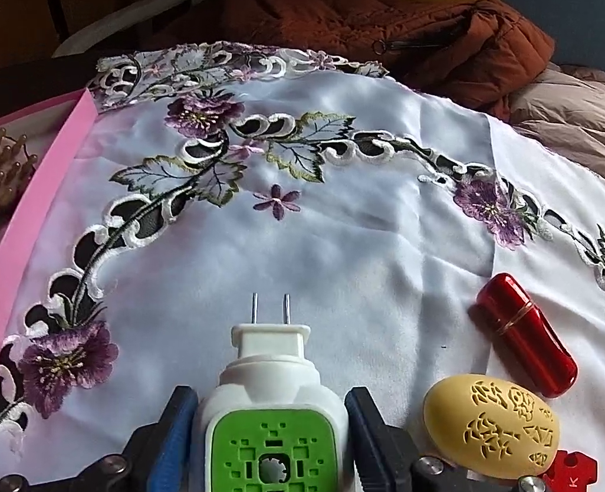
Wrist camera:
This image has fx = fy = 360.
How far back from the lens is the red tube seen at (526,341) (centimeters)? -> 15.1 cm.
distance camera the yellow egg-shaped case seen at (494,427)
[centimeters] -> 11.5 cm.
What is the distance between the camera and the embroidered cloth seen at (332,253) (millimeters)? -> 188 mm.
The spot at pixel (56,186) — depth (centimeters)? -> 20.7 cm.
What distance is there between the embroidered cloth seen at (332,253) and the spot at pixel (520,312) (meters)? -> 0.102 m.
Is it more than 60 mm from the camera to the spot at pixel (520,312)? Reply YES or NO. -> YES.
